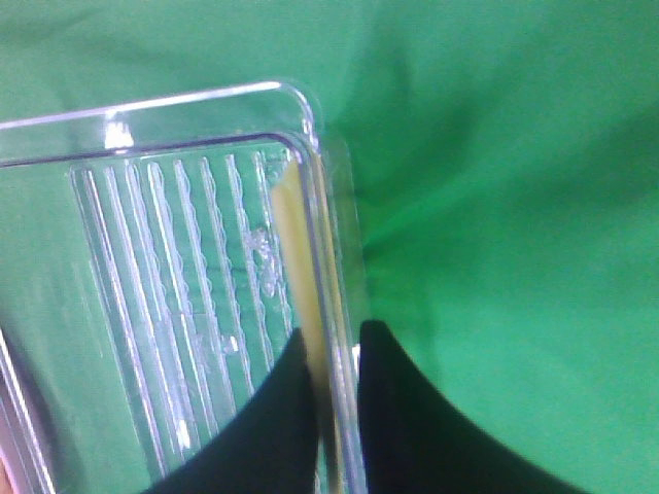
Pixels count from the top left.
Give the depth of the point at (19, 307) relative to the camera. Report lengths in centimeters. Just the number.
24.8
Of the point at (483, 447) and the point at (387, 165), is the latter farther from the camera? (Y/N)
Y
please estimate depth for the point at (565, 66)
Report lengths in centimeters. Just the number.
14.9
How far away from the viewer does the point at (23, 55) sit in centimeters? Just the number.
20.9
